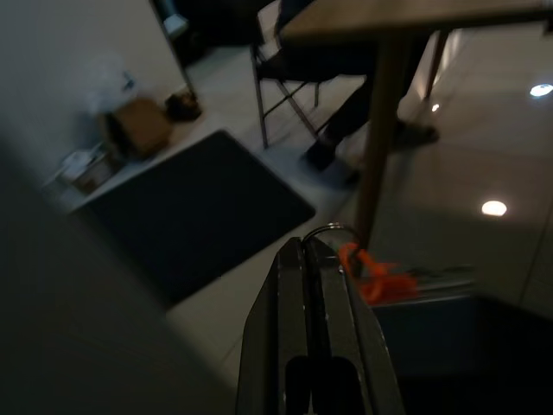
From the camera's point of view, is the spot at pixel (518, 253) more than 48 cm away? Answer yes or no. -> Yes
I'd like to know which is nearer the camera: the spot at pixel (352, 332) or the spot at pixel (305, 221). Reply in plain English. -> Of the spot at pixel (352, 332) and the spot at pixel (305, 221), the shallower in depth is the spot at pixel (352, 332).
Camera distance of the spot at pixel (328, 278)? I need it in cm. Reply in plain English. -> The depth of the spot at pixel (328, 278) is 8.4 cm.
